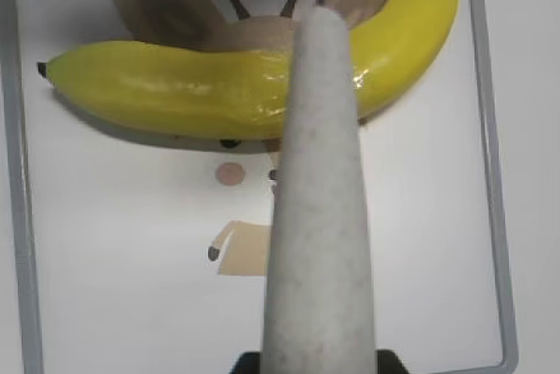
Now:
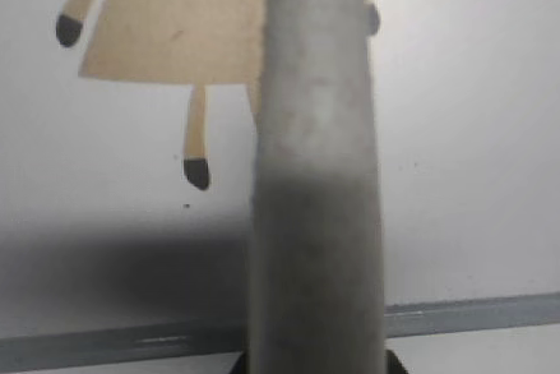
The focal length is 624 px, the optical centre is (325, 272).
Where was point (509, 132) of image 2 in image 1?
[419, 293]
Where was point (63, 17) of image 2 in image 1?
[211, 247]
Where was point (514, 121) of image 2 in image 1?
[420, 288]
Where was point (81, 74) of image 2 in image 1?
[218, 273]
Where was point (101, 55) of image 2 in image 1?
[228, 264]
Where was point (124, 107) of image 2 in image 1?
[237, 287]
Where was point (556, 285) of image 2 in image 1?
[449, 367]
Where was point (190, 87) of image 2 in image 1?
[269, 277]
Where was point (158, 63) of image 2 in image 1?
[254, 266]
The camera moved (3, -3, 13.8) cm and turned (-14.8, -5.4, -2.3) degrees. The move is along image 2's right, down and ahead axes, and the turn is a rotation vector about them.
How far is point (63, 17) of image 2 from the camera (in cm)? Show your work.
Match in image 1: (211, 247)
Lens distortion: small
With the camera's turn undone = (211, 247) rotated by (14.8, 5.4, 2.3) degrees = (272, 78)
Shift in x = 272 − 63 = 209 px
Pixels from centre = 272 − 325 = -53 px
Depth = (focal length × move right − pixels from centre × move ahead) / shift = (624 × 3 − (-53) × 13.8) / 209 = (1872 − (-731.4)) / 209 = 2603.4 / 209 = 12.5 cm
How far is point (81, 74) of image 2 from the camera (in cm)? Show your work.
Match in image 1: (218, 273)
Lens distortion: small
With the camera's turn undone = (218, 273) rotated by (14.8, 5.4, 2.3) degrees = (279, 106)
Shift in x = 279 − 81 = 198 px
Pixels from centre = 279 − 325 = -46 px
Depth = (focal length × move right − pixels from centre × move ahead) / shift = (624 × 3 − (-46) × 13.8) / 198 = (1872 − (-634.8)) / 198 = 2506.8 / 198 = 12.7 cm
